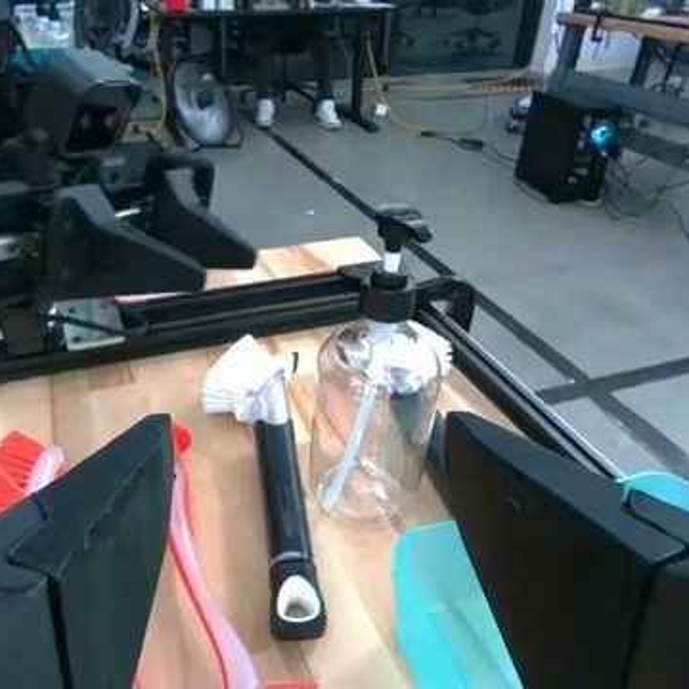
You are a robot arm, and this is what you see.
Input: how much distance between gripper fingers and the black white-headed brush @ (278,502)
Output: The black white-headed brush @ (278,502) is 295 millimetres away.
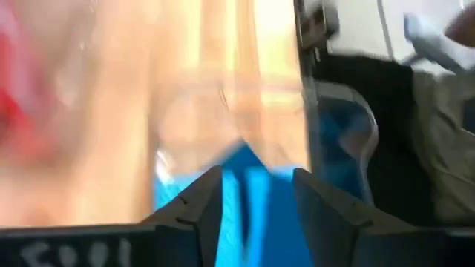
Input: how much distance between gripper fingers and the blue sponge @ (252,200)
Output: The blue sponge @ (252,200) is 137 millimetres away.
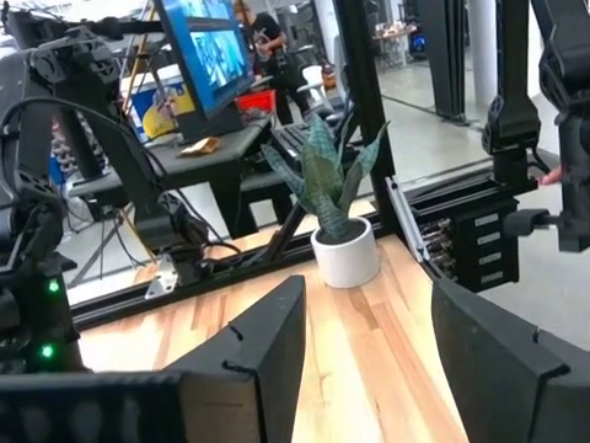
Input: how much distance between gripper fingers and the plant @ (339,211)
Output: The plant @ (339,211) is 436 millimetres away.
